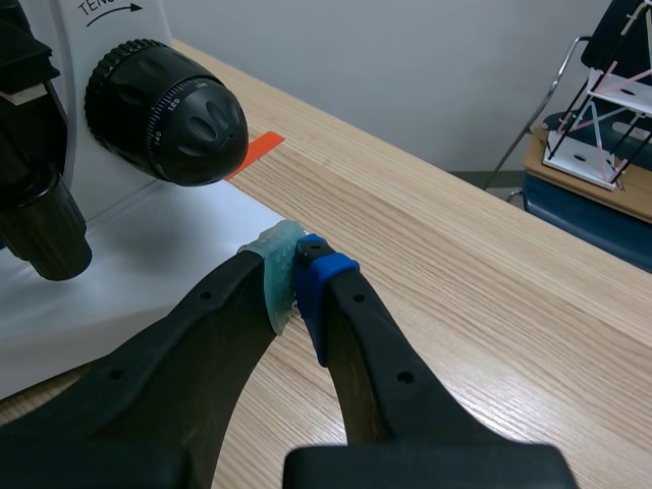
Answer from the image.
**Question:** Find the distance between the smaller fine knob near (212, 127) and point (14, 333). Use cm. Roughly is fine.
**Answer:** roughly 13 cm

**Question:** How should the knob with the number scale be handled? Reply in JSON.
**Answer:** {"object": "knob with number scale", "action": "grip the rim and turn slowly", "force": "light", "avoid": "pulling it or forcing it past its stop"}

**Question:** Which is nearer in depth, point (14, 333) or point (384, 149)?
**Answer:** point (14, 333)

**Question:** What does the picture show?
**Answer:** A gripper with dark fingers is above a wood-grain table beside a white device with black knobs, with a chair in the background.

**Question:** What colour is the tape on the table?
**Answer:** Orange-red

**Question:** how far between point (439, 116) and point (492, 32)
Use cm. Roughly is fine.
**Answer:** roughly 27 cm

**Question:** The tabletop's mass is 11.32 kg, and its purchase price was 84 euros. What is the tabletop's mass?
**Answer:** The tabletop's mass is 11.32 kg.

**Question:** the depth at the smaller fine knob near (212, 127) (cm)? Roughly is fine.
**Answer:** roughly 16 cm

